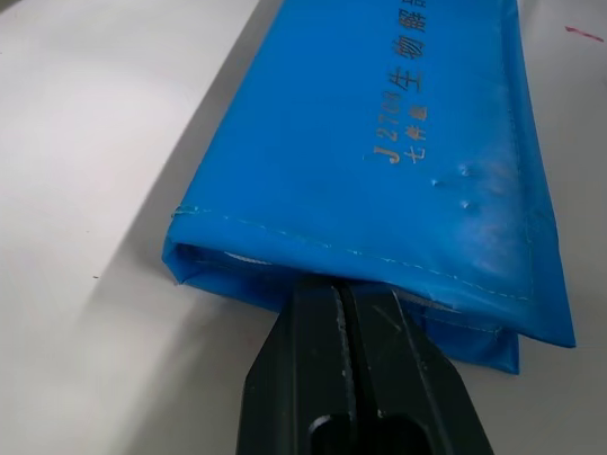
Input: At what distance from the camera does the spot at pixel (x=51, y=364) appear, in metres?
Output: 0.087 metres, roughly.
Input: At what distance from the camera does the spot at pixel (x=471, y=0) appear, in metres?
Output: 0.168 metres, roughly.
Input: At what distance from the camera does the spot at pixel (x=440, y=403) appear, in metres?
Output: 0.059 metres, roughly.
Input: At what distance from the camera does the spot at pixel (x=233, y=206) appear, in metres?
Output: 0.089 metres, roughly.
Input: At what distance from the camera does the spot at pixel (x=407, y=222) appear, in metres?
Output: 0.095 metres, roughly.
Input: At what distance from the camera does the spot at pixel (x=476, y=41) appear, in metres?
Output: 0.150 metres, roughly.
